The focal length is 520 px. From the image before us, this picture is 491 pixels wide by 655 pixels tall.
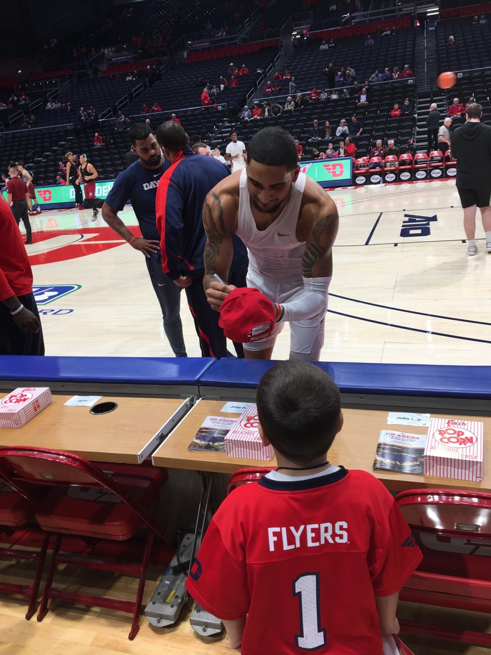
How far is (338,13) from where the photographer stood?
2503 centimetres

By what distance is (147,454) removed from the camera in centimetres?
171

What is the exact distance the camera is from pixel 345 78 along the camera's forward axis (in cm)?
1794

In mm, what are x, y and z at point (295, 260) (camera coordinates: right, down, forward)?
(240, -319, 2465)

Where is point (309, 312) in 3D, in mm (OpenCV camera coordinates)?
(287, -66, 2316)

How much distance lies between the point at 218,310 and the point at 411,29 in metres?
24.0

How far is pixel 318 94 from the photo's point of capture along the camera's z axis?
16797 millimetres

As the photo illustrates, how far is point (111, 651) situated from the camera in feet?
5.68

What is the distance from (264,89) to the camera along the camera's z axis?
784 inches

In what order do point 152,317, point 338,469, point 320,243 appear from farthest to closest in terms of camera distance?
point 152,317 → point 320,243 → point 338,469

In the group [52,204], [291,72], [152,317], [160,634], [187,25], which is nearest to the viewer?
[160,634]

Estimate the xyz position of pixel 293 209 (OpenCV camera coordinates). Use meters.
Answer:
(0.20, -0.50, 2.20)

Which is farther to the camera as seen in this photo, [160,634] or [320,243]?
[320,243]

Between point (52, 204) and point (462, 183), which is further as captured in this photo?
point (52, 204)

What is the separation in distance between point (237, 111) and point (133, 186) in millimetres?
16536

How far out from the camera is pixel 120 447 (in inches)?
67.8

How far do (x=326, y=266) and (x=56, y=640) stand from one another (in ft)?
5.75

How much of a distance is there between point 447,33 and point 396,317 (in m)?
20.6

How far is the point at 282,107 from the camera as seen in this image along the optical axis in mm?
17422

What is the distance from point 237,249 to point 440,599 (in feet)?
6.80

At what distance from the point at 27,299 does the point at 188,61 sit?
2726 centimetres

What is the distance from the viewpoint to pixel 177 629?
179 centimetres

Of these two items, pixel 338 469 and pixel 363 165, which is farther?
pixel 363 165
